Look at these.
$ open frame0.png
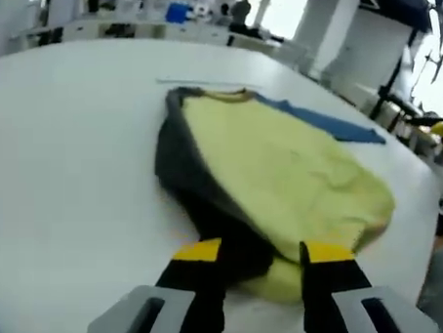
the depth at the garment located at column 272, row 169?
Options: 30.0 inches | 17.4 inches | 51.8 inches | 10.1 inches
10.1 inches
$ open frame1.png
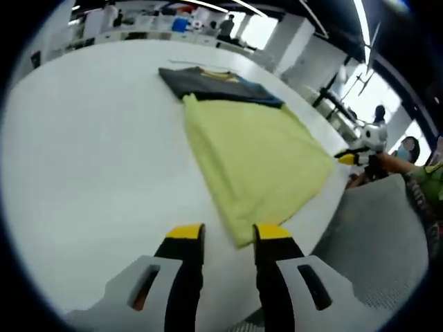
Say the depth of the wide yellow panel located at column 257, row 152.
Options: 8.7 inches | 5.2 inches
8.7 inches
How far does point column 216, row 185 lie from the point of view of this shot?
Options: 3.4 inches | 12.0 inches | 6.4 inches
6.4 inches
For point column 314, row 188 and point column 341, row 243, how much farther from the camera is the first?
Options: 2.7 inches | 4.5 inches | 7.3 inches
2.7 inches
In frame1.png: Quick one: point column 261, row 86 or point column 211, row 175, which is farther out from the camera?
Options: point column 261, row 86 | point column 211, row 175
point column 261, row 86
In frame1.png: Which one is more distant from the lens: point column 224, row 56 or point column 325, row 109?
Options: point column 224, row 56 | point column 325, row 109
point column 325, row 109
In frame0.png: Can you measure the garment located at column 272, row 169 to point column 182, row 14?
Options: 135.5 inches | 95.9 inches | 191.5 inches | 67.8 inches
95.9 inches
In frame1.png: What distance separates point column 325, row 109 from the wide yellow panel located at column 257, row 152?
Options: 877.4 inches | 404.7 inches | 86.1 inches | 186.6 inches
86.1 inches
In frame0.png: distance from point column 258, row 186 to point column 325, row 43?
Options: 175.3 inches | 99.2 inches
175.3 inches
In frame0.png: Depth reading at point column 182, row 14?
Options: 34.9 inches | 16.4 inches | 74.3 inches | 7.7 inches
74.3 inches
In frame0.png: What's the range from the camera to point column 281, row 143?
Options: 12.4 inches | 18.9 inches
12.4 inches
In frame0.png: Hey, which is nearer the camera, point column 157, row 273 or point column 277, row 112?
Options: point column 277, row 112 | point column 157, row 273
point column 157, row 273
